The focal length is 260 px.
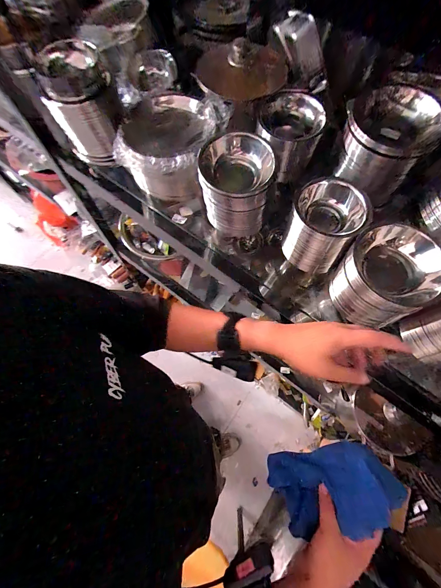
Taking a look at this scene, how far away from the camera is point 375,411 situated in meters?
0.80

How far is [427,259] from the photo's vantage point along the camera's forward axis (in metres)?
0.36

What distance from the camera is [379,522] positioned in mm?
328

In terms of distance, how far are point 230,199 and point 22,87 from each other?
1.998 feet

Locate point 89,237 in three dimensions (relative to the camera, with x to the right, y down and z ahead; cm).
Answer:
(-77.2, -33.1, 149.6)

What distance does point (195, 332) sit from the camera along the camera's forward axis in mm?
416

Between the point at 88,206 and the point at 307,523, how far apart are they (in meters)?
1.05

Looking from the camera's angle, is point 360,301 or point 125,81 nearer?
point 360,301

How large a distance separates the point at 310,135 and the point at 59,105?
1.571ft

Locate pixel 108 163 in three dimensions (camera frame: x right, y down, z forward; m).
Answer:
(-0.257, -0.299, 0.582)

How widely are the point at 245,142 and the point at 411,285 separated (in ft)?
1.13

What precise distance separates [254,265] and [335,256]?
0.64m

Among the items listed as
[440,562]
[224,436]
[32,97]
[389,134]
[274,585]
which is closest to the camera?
[274,585]

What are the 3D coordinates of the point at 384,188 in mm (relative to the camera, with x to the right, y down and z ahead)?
(313, -202, 495)

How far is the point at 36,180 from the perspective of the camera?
3.790 feet

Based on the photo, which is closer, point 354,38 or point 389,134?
point 389,134

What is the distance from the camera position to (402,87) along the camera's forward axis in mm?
426

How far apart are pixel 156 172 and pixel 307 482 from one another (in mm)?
571

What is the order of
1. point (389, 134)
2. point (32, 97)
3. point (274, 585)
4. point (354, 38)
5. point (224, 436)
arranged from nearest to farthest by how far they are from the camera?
point (274, 585) → point (389, 134) → point (354, 38) → point (32, 97) → point (224, 436)

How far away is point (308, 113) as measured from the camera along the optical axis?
50.5cm

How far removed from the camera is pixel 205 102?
0.47 m

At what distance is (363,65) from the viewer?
58.9 cm
